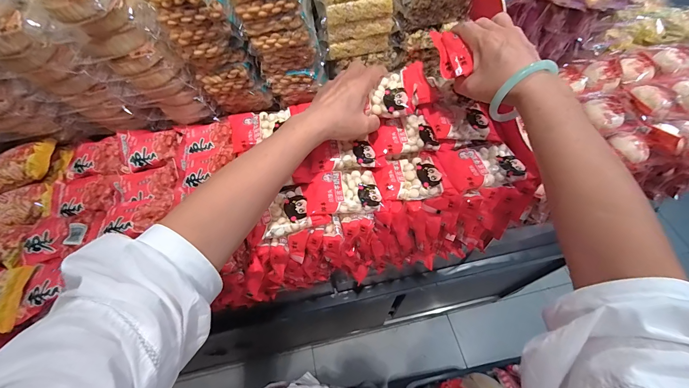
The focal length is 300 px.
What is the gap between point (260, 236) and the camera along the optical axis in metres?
0.39

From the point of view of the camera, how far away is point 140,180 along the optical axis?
0.44 meters

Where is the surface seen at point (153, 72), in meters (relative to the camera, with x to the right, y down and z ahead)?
(-0.250, -0.158, 0.394)

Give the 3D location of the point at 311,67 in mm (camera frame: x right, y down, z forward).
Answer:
(-48, -185, 439)

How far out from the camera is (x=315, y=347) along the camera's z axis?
1.27m

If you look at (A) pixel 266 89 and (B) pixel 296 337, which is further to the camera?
(B) pixel 296 337

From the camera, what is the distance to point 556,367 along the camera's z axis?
224 millimetres

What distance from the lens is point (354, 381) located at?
1.22 m

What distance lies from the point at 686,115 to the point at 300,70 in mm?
615

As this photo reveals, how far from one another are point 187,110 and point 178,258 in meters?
0.30

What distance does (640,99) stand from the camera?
486 mm

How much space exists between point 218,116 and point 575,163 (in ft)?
1.54

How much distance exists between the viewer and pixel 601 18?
0.50 m

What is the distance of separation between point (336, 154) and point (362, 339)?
1079mm

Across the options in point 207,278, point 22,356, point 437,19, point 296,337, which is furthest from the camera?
point 296,337

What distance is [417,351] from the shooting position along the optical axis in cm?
125.4

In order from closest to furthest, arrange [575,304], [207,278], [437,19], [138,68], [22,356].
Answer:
[22,356], [575,304], [207,278], [138,68], [437,19]

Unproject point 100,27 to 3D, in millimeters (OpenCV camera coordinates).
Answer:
(-270, -183, 332)

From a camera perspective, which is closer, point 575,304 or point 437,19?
point 575,304

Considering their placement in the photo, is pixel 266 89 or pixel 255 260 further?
pixel 266 89

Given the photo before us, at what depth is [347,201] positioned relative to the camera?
0.40m

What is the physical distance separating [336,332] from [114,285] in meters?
1.18

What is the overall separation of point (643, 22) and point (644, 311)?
26.80 inches
